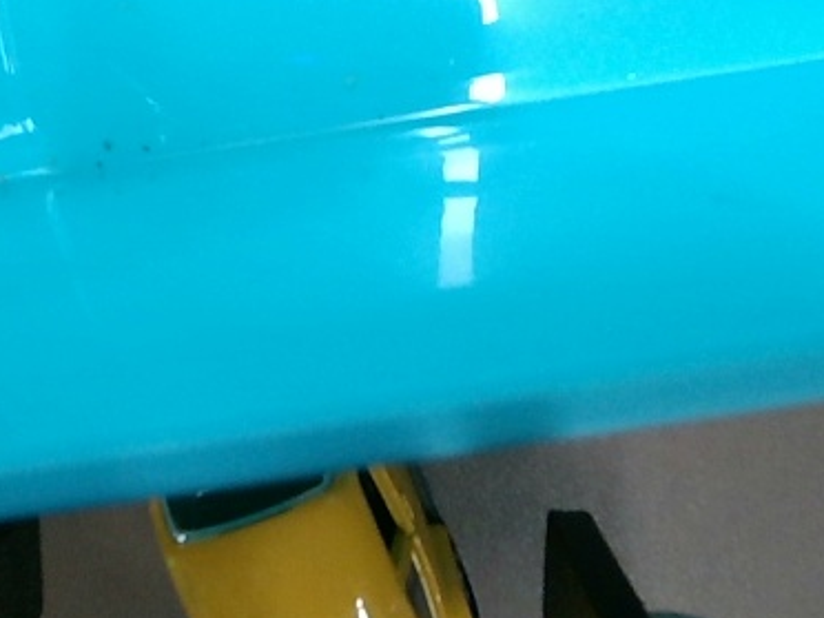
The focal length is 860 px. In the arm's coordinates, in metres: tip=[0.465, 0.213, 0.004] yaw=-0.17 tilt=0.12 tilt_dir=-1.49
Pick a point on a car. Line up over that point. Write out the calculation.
Car: pixel (324, 588)
Where the gripper would land: (294, 557)
Error right in the image: about 0.006 m
Error up in the image: about 0.008 m (measured in the arm's xy plane; from this camera angle, the point appears below the landing spot)
Image right, in the arm's axes = (cos(yaw), sin(yaw)) = (cos(-0.17), sin(-0.17)) = (0.986, -0.169)
Image up, in the arm's axes = (-sin(yaw), cos(yaw)) = (0.169, 0.986)
Move = error right * image right + error up * image up = 0.006 * (0.986, -0.169) + 0.008 * (0.169, 0.986) = (0.007, 0.007) m
New position = tip + move = (0.465, 0.213) + (0.007, 0.007) = (0.472, 0.220) m
Length of the move = sqrt(0.007^2 + 0.007^2) = 0.010 m
Lined up already (within 0.02 m)? 0.010 < 0.02, so yes
